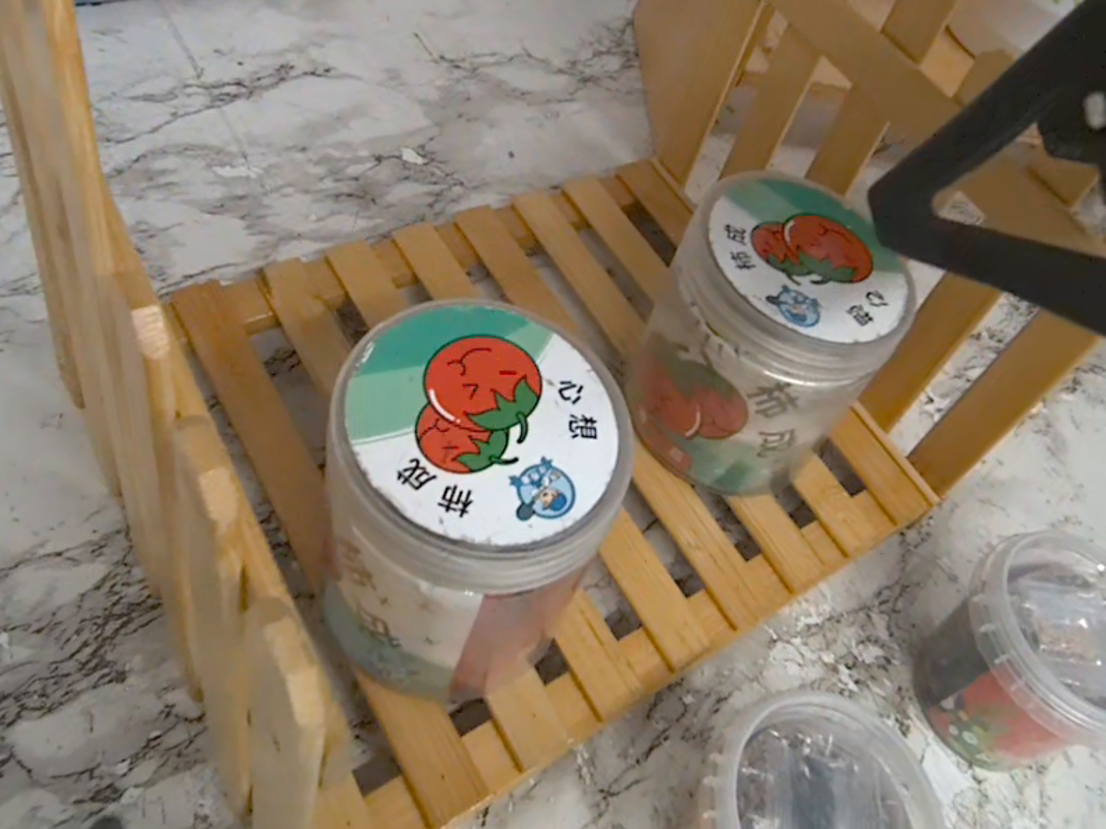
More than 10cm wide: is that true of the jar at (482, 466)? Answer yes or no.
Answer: no
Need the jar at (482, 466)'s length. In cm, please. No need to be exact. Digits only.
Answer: 11
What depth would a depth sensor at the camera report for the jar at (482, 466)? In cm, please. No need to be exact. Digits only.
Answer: 24
